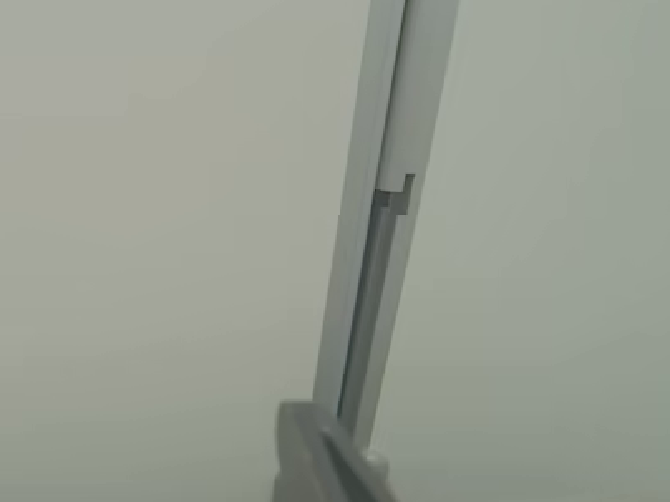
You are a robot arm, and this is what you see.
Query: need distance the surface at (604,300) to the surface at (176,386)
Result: 41.2 centimeters
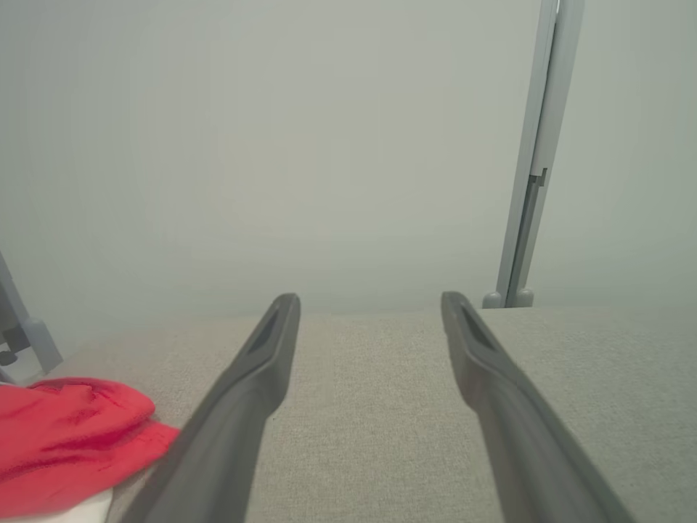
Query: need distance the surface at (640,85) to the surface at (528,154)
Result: 22.5 centimeters
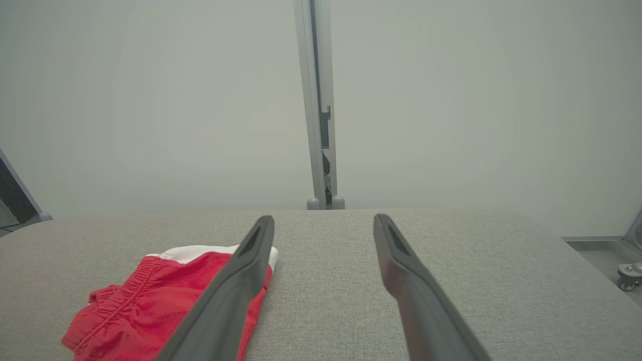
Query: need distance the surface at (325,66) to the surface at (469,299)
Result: 55.5 centimeters
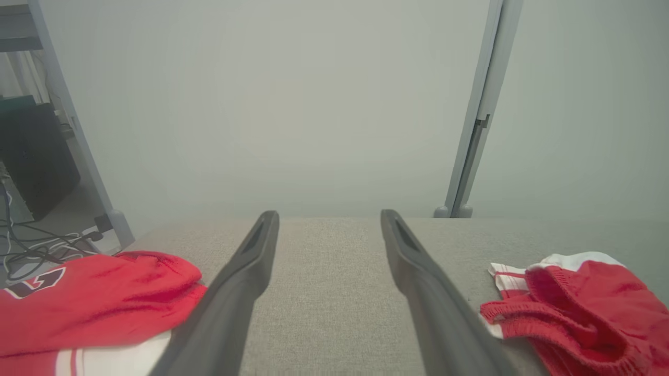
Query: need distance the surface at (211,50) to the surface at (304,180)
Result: 36.6 centimeters
